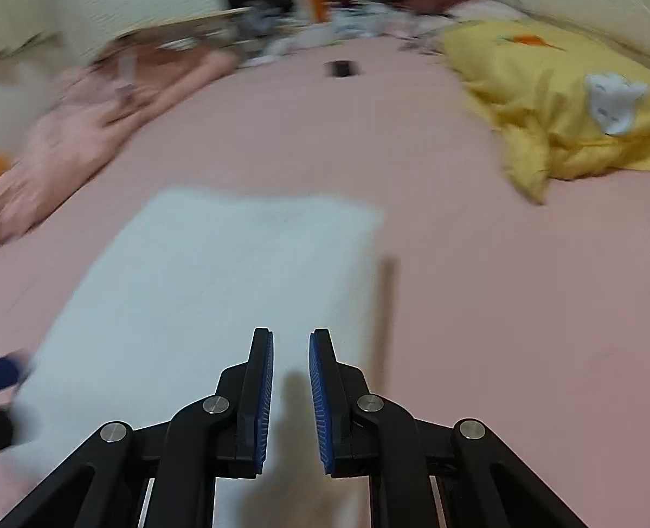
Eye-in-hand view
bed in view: Y
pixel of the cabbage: not in view
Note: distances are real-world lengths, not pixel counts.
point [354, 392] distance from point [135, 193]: 52.7 cm
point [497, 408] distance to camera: 16.0 cm
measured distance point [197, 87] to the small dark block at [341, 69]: 56.2 cm
